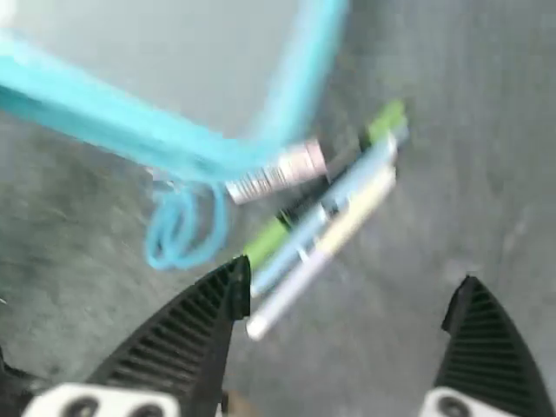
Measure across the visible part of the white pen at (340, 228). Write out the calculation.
Actual span: about 14.6 cm
Endpoints: (248, 336), (393, 168)
Apparent span = sqrt((393 - 248)^2 + (336 - 168)^2) = 222 px
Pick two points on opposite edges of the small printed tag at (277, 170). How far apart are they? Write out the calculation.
Actual span: about 6.1 cm
Endpoints: (227, 189), (323, 154)
Apparent span = sqrt((323 - 227)^2 + (189 - 154)^2) = 102 px
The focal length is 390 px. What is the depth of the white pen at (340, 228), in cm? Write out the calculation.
Depth = focal length * actual span / apparent span = 390 * 14.6 / 222 = 25.6 cm
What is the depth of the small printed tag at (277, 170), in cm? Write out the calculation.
Depth = focal length * actual span / apparent span = 390 * 6.1 / 102 = 23.3 cm
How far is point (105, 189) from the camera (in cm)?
24.4
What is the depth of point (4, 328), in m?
0.27
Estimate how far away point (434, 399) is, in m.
0.07
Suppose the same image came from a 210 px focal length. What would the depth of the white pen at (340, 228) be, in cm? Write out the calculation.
Depth = focal length * actual span / apparent span = 210 * 14.6 / 222 = 13.8 cm
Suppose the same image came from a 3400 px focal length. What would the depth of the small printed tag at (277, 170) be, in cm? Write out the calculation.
Depth = focal length * actual span / apparent span = 3400 * 6.1 / 102 = 203.3 cm
